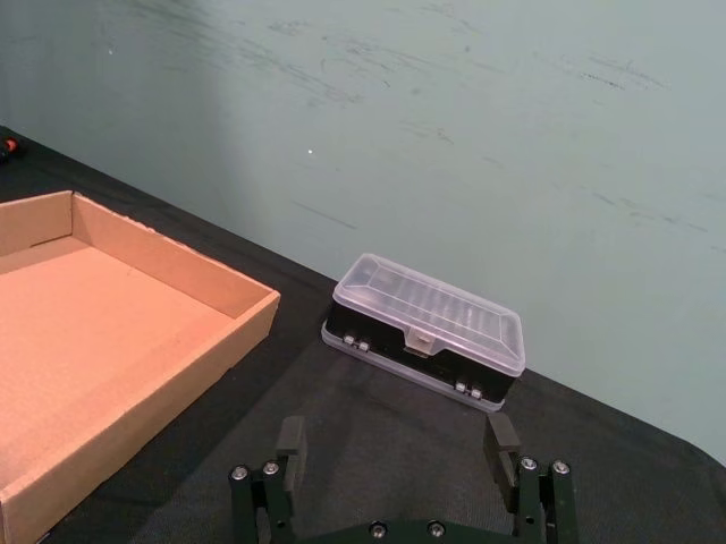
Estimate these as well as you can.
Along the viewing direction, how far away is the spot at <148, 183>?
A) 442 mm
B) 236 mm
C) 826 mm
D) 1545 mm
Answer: C) 826 mm
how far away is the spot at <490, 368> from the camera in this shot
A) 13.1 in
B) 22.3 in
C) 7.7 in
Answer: A) 13.1 in
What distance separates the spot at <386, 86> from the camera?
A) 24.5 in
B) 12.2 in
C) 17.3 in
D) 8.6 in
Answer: A) 24.5 in
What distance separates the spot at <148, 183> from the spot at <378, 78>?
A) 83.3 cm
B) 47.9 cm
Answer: B) 47.9 cm
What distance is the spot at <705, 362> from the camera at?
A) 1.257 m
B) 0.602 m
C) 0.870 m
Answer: B) 0.602 m
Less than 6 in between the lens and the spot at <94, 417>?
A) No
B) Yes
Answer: A) No
